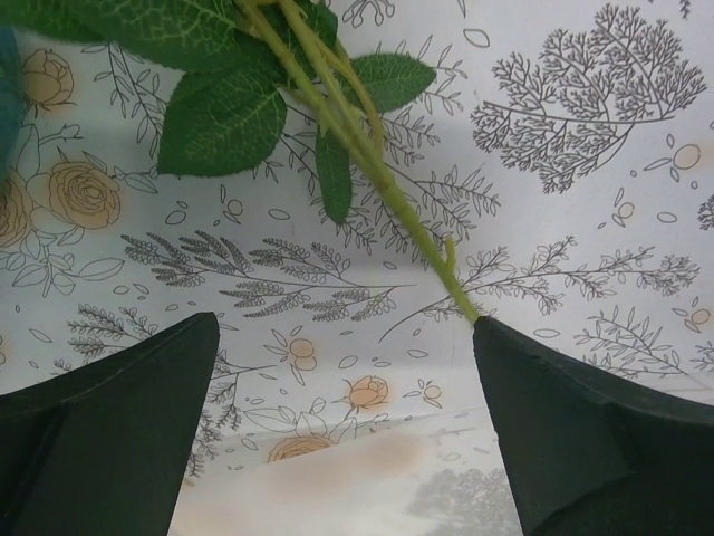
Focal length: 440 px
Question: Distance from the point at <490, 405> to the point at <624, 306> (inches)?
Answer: about 3.5 in

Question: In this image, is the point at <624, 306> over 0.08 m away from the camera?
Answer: yes

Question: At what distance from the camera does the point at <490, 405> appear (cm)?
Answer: about 13.4 cm

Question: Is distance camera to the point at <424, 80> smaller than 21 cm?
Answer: yes

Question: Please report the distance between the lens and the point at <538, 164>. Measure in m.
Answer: about 0.156 m

